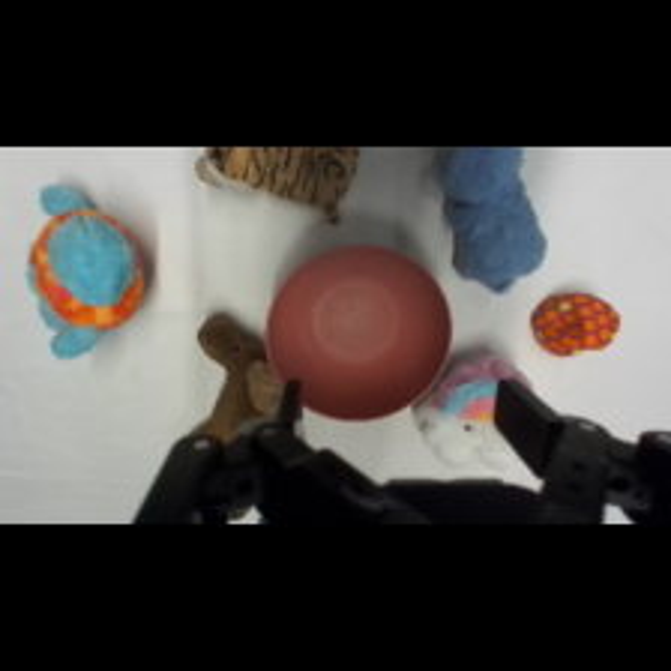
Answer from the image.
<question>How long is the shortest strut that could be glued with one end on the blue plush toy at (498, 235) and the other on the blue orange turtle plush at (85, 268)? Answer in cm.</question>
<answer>28 cm.</answer>
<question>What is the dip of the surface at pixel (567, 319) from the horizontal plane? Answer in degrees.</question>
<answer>51°.</answer>
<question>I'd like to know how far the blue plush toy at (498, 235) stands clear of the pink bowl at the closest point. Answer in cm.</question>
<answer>3 cm.</answer>
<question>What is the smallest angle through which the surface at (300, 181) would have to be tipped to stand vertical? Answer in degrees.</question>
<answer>49°.</answer>
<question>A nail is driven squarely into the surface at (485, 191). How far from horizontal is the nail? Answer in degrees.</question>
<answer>47°.</answer>
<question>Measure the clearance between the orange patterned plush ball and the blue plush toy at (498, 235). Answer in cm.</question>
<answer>5 cm.</answer>
